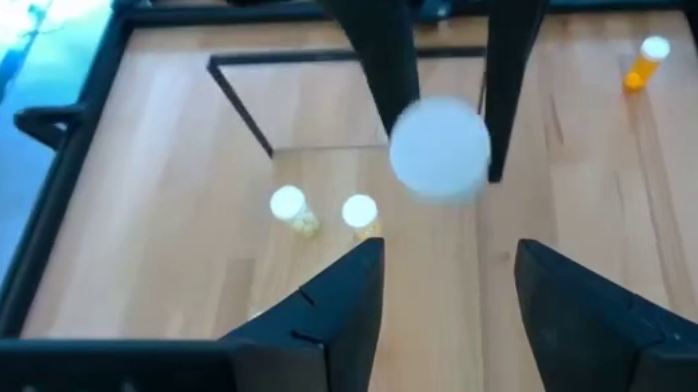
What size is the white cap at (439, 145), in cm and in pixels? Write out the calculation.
Real span ≈ 2.8 cm
Opposite edges: (439, 98), (439, 202)
Span in the image = 202 - 98 = 104 px
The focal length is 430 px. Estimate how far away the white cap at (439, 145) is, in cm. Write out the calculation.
Depth = focal length · real span / span in the image = 430 · 2.8 / 104 = 11.6 cm
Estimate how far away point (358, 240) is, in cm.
39.2
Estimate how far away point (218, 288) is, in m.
0.427
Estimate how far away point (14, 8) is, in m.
1.886
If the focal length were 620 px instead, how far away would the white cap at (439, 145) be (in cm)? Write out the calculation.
Depth = focal length · real span / span in the image = 620 · 2.8 / 104 = 16.7 cm
